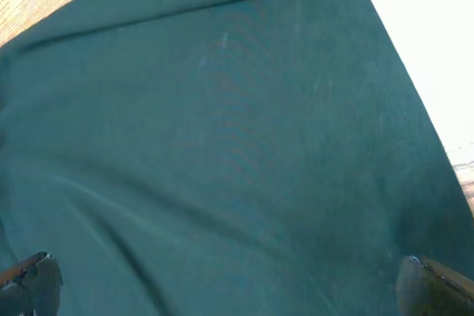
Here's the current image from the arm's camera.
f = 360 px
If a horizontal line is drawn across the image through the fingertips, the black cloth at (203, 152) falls above it.
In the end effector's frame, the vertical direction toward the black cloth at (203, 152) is down.
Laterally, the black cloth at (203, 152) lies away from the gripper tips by 2.1 cm left.
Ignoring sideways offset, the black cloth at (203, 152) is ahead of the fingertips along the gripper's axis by 18.3 cm.
